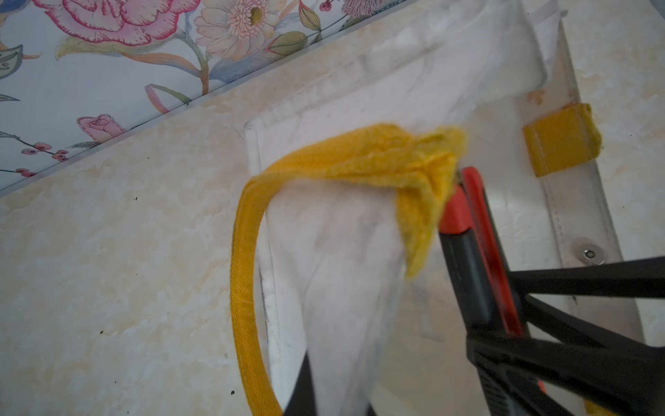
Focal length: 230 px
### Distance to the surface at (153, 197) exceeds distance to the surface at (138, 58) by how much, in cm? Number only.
4.9

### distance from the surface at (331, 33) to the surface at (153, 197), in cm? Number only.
37.3

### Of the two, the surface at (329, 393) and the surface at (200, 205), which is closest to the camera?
surface at (329, 393)

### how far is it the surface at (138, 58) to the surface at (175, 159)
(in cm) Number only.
12.3

